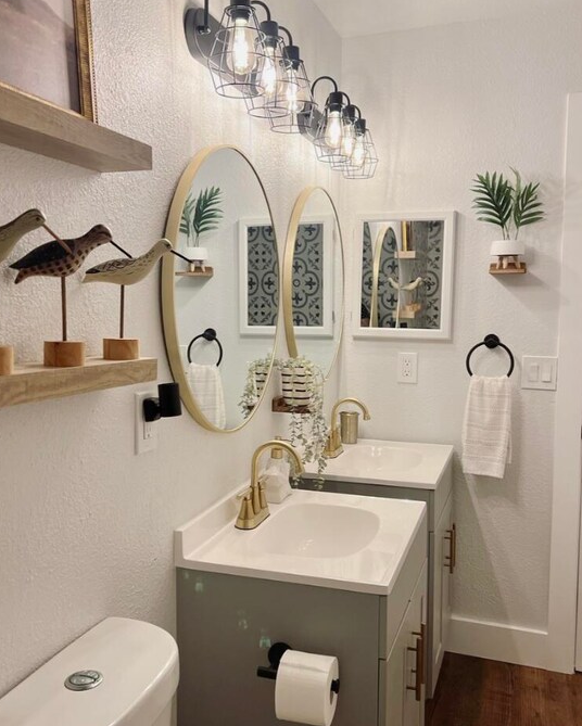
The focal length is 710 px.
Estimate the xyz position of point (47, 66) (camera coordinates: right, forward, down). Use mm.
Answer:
(-379, 1115, -460)

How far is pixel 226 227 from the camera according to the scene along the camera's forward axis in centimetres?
180

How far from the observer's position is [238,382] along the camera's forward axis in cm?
191

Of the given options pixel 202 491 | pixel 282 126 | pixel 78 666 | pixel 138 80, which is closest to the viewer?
pixel 78 666

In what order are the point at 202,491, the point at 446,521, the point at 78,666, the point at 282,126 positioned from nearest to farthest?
the point at 78,666
the point at 202,491
the point at 282,126
the point at 446,521

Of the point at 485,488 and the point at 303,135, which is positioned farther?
the point at 485,488

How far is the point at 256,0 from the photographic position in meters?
1.93

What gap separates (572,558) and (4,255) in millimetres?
2436

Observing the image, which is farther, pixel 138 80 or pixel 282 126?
pixel 282 126

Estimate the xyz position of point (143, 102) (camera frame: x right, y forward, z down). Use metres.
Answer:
(-0.30, 1.45, -0.53)

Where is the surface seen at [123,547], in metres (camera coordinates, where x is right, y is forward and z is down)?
(-0.34, 1.41, 0.37)

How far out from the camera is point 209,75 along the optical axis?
1.73 meters

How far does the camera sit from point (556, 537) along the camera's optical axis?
2.70 metres

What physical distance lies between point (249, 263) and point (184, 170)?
1.31 ft

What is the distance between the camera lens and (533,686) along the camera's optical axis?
2.60 metres

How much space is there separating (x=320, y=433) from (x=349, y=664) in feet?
3.02

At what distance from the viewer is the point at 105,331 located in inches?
52.4

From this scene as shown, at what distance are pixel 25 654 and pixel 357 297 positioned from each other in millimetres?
2044

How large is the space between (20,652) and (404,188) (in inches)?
88.0

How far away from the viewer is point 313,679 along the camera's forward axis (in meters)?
1.39

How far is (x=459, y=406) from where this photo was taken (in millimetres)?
2799

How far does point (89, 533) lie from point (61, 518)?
0.09m

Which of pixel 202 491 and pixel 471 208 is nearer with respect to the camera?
pixel 202 491
